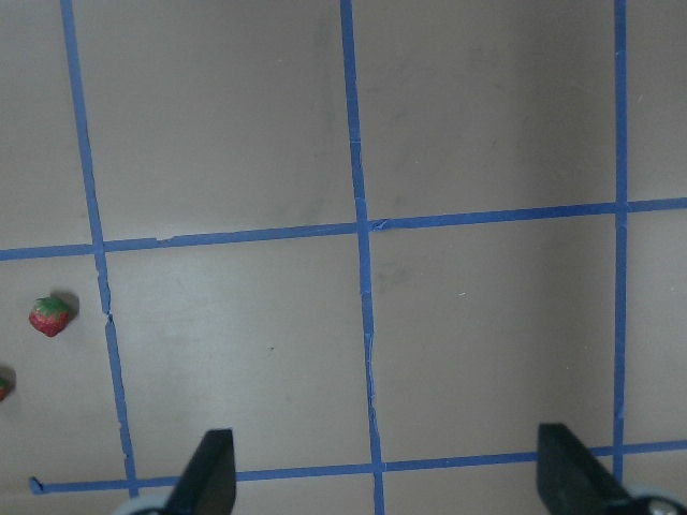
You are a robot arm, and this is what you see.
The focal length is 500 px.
Do we move right or left to line up with the small red strawberry seen at (48, 315)? left
Still short of the small red strawberry seen at (48, 315) after the jaws advance 420 mm straight ahead? No
